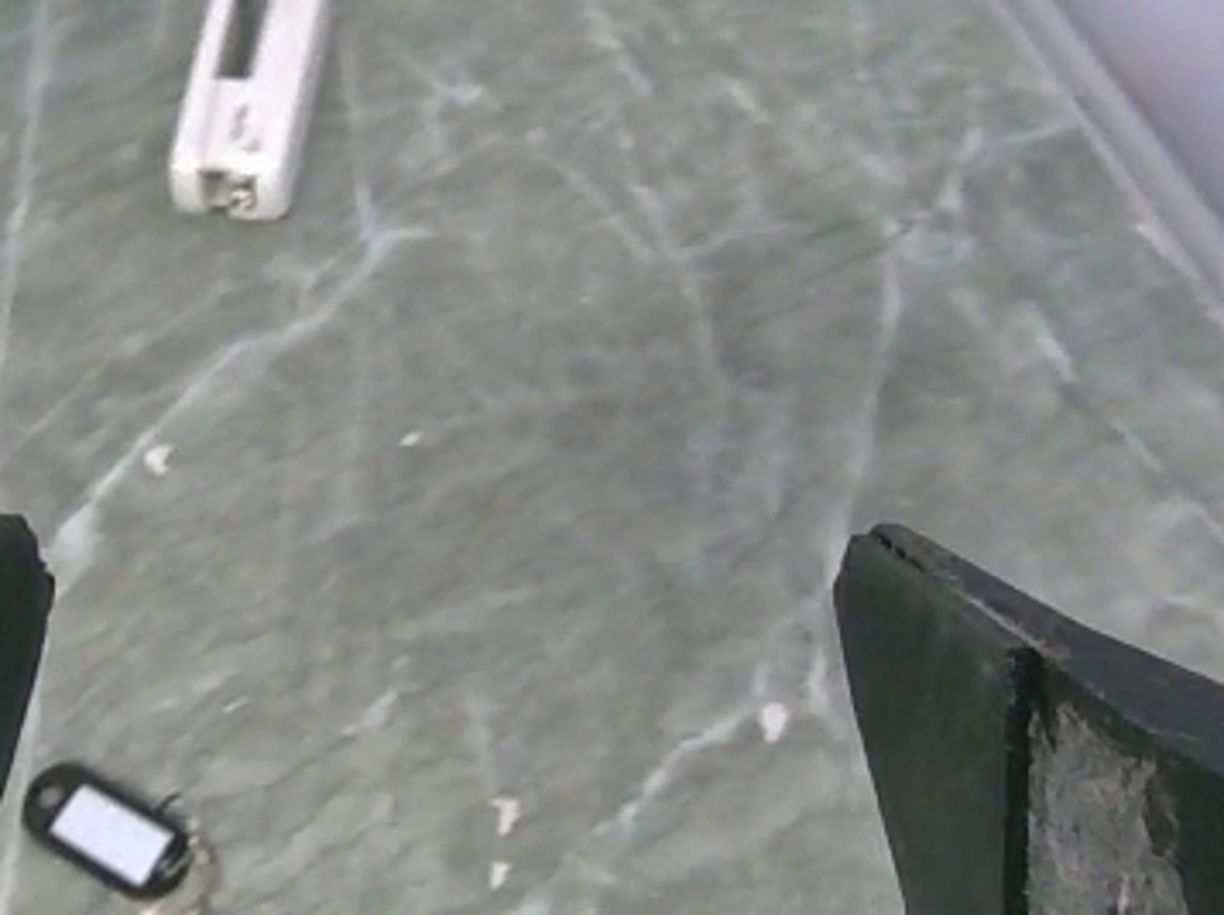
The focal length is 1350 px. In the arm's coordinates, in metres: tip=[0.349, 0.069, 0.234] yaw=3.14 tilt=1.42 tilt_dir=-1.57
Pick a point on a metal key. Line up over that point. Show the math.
Metal key: pixel (180, 913)
Spot straight below the gripper: (492, 910)
Offset right in the picture ≈ -0.079 m
Offset up in the picture ≈ -0.002 m
Picture right, in the arm's axes = (cos(yaw), sin(yaw)) = (cos(3.14), sin(3.14)) = (-1.000, 0.002)
Picture up, in the arm's axes = (-sin(yaw), cos(yaw)) = (-0.002, -1.000)
Move = offset right × picture right + offset up × picture up = -0.079 × (-1.000, 0.002) + (-0.002) × (-0.002, -1.000) = (0.079, 0.002) m
New position = tip + move = (0.349, 0.069) + (0.079, 0.002) = (0.428, 0.071) m
Distance to move = √(0.079² + 0.002²) = 0.079 m
Lined up already (within 0.02 m)? 0.079 ≥ 0.02, so no
